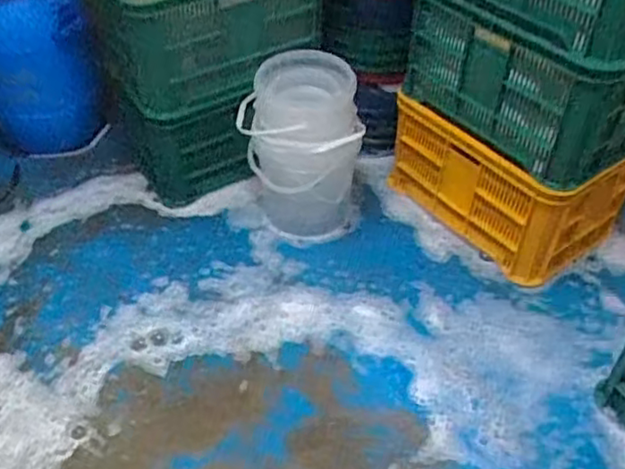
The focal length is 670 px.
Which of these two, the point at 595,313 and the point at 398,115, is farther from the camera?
the point at 398,115

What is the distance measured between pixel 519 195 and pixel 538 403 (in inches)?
17.67

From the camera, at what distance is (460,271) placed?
1.671m

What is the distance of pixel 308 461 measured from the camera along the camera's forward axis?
1.307m

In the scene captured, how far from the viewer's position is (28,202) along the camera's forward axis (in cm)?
179.6

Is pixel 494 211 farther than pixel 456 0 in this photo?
Yes

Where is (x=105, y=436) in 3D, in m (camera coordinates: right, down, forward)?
(-0.414, 0.402, 1.320)

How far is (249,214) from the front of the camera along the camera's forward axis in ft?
5.728

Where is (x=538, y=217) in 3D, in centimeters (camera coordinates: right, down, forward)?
(49.7, -3.6, 150.0)

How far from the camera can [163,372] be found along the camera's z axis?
1.432 meters

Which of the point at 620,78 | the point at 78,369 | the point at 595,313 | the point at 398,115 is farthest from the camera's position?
the point at 398,115

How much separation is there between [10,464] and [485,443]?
0.927 m

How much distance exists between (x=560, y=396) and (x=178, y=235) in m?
0.982

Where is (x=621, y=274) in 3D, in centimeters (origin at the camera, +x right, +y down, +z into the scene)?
(75.8, 9.8, 168.0)

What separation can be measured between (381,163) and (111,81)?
30.65 inches

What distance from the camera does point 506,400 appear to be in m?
1.417

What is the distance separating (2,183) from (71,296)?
0.433m

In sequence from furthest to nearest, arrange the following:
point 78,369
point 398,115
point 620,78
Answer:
point 398,115 → point 78,369 → point 620,78

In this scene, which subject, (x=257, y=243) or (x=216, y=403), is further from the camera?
(x=257, y=243)

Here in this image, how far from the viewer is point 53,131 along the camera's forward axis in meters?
1.827

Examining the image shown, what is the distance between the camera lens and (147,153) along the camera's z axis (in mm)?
1787

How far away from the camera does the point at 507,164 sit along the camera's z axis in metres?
1.531

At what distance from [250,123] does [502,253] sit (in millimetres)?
688
